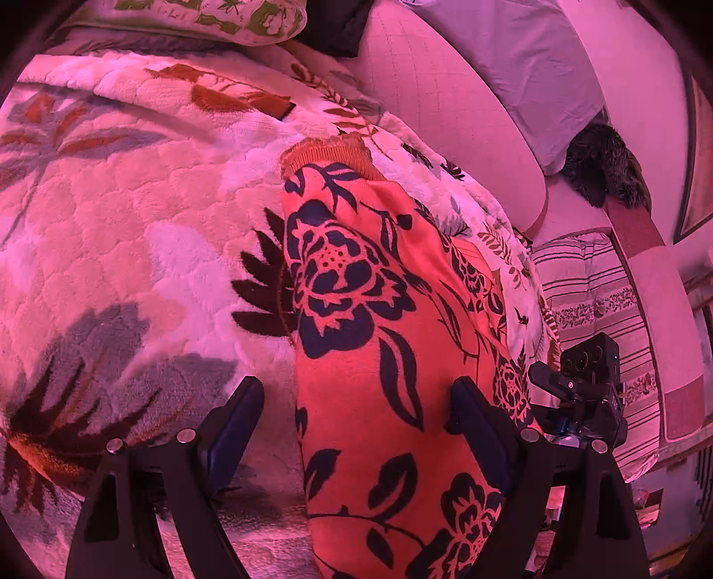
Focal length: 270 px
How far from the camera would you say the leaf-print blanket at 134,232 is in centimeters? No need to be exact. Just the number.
10
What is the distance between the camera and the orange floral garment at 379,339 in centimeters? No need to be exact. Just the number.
10
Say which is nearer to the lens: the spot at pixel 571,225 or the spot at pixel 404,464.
spot at pixel 404,464
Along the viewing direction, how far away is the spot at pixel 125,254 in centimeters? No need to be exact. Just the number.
9
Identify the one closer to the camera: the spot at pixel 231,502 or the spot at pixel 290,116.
spot at pixel 231,502
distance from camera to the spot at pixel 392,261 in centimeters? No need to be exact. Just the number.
13
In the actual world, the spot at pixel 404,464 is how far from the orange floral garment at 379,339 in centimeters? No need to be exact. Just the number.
5
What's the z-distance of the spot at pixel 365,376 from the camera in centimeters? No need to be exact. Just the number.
9
